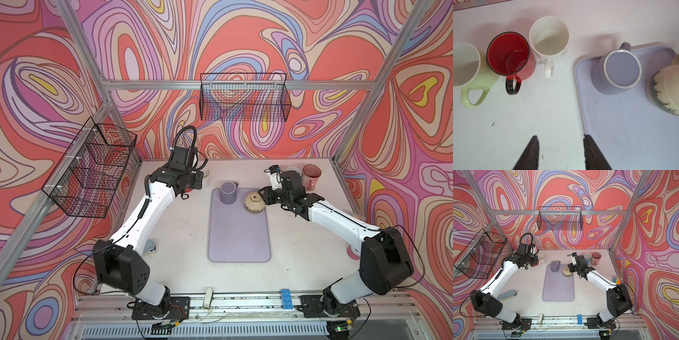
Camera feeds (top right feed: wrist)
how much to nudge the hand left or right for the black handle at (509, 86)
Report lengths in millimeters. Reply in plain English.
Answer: Measured left/right from the fingertips, the black handle at (509, 86) sits 100 millimeters to the left.
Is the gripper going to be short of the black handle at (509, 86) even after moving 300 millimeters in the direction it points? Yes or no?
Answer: No
